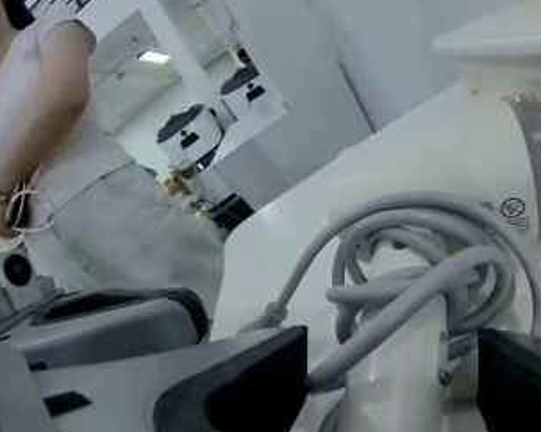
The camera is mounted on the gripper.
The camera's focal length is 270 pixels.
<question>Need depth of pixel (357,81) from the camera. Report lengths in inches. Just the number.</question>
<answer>32.7</answer>
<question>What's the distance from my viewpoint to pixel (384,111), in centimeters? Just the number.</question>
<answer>76.0</answer>
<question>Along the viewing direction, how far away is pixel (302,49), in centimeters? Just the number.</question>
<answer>88.1</answer>
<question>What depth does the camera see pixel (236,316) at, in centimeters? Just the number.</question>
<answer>24.6</answer>
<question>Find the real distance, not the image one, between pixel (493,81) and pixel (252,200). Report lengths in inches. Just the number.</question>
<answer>42.1</answer>
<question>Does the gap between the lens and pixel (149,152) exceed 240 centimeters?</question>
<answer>yes</answer>
